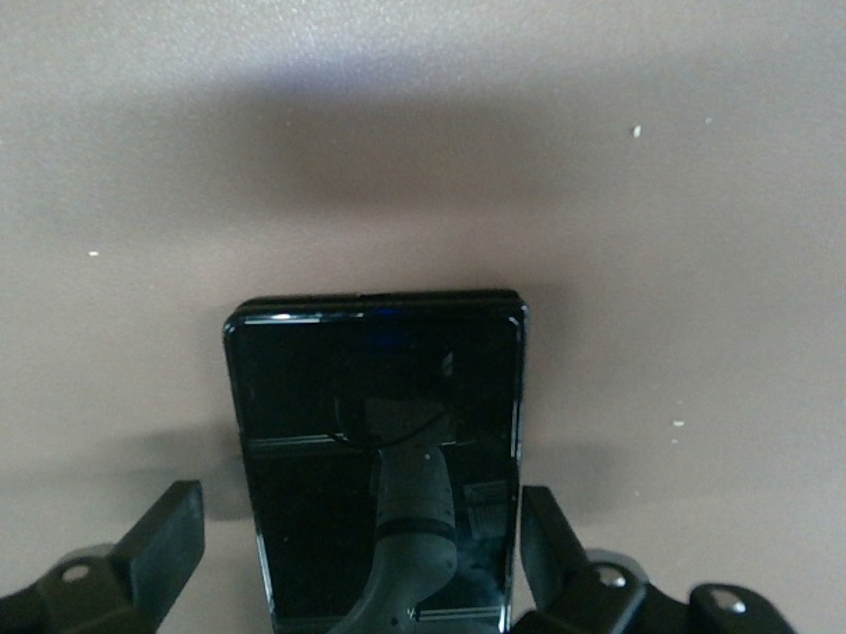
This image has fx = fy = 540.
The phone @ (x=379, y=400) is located 5 centimetres from the end effector's fingertips.
